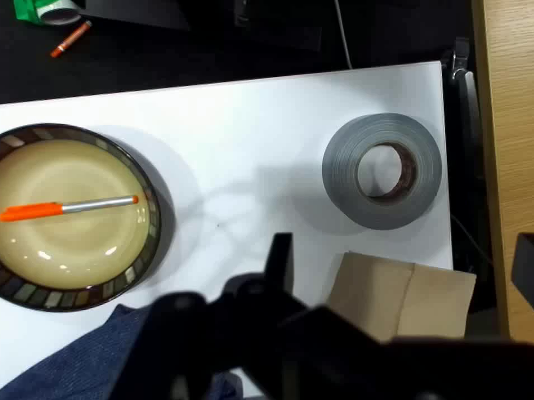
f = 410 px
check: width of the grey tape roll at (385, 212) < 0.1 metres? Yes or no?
no

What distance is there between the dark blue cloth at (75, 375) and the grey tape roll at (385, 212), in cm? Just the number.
42

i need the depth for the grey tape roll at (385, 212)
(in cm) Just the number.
53

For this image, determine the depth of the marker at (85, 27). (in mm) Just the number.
1032

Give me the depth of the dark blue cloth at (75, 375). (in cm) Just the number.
48

